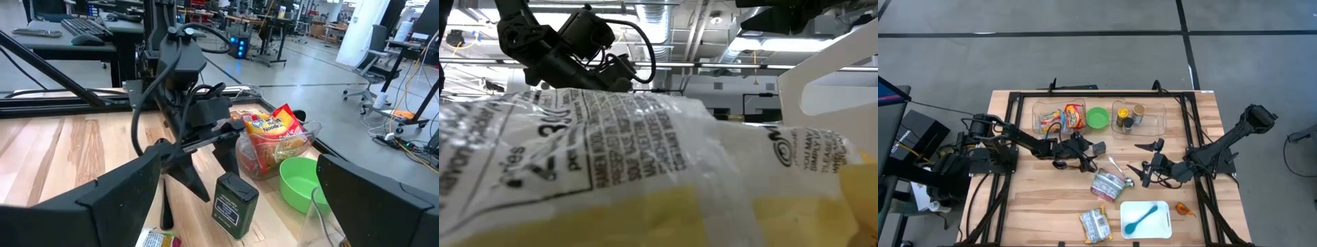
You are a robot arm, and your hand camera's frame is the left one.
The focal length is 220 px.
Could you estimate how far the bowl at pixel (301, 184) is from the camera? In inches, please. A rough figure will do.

I'd estimate 17 inches.

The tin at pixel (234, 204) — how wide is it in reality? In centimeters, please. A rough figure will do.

Looks like 6 centimeters.

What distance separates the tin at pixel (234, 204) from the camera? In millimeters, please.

Its depth is about 306 millimeters.

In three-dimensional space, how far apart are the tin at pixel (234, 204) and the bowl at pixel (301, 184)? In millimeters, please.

Close to 198 millimeters.

